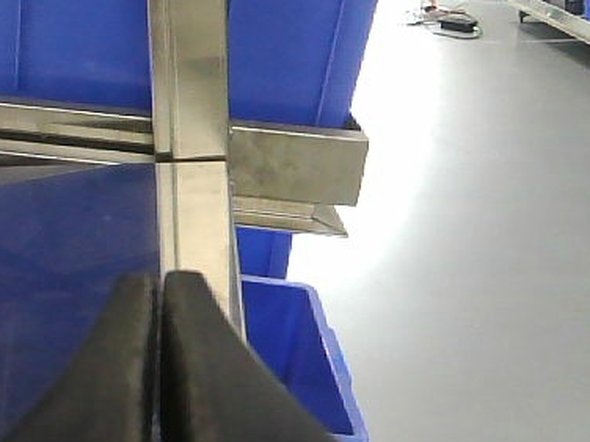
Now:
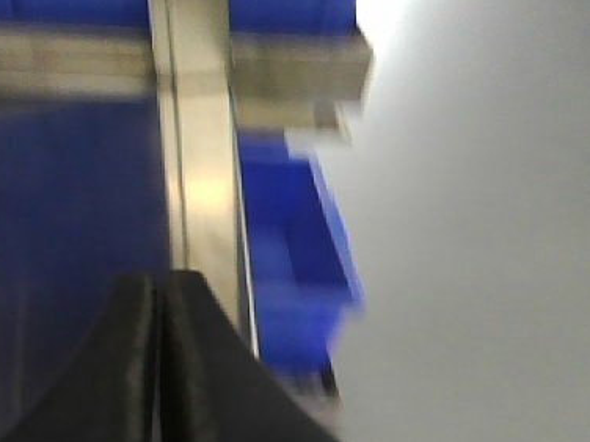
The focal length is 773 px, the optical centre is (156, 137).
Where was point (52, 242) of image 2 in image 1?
[43, 285]
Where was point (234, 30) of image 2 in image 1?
[233, 110]
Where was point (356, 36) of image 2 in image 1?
[354, 127]
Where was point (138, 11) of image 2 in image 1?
[141, 89]
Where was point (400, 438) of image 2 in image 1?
out of view
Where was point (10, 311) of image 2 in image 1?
out of view
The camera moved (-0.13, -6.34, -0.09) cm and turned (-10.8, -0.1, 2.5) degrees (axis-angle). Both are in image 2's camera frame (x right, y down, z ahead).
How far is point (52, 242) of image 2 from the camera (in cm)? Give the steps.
In image 1: (43, 285)
Lens distortion: small
Without the rotation = (43, 285) rotated by (10.8, 0.1, -2.5) degrees = (50, 142)
Disparity in y = 142 - 242 = -100 px
Pixels from centre = 142 - 137 = 5 px
Depth = (focal length * move down - pixels from centre * move ahead) / disparity = (773 * (-6.34) - 5 * (-0.09)) / (-100) = (-4900.82 - (-0.45)) / (-100) = -4900.37 / (-100) = 49.0 cm
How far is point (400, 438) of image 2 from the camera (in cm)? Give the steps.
In image 1: out of view, so can't triangulate
Depth: about 135.7 cm
